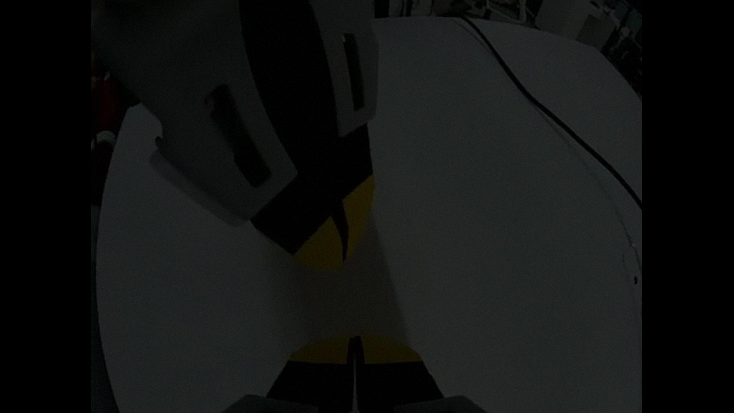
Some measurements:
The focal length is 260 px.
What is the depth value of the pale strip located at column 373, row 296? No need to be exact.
The distance between the lens and the pale strip located at column 373, row 296 is 17 centimetres.
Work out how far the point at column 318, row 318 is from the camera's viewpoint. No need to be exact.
From where the picture was taken, the point at column 318, row 318 is about 16 centimetres away.
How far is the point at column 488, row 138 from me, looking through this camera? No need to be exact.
Looking through the camera, the point at column 488, row 138 is about 23 centimetres away.
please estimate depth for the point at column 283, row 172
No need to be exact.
The point at column 283, row 172 is at a depth of 7 centimetres.
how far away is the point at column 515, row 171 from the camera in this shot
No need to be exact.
The point at column 515, row 171 appears at a camera distance of 21 centimetres.
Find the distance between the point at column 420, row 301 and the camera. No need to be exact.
Looking through the camera, the point at column 420, row 301 is about 17 centimetres away.
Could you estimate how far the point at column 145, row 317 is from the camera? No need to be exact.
The distance from the camera to the point at column 145, row 317 is 15 centimetres.
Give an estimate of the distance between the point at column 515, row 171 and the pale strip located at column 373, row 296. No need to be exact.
Measured point to point, the point at column 515, row 171 and the pale strip located at column 373, row 296 are 17 centimetres apart.
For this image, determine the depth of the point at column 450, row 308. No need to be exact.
The estimated depth of the point at column 450, row 308 from the camera is 16 centimetres.
